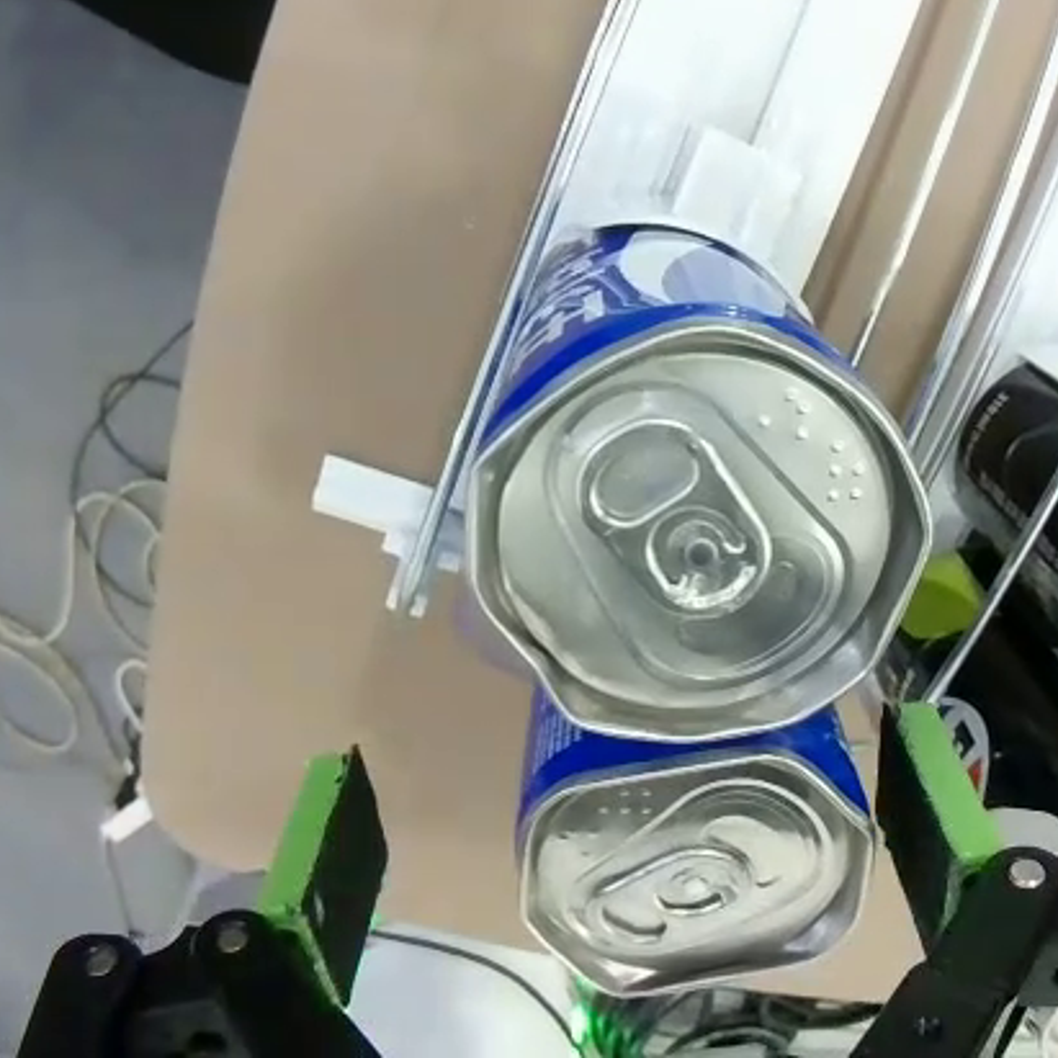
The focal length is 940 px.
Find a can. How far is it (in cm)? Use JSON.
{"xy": [698, 518], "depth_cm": 10.2}
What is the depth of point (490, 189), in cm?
22.4
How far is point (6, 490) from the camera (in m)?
1.21
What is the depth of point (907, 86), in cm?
21.1
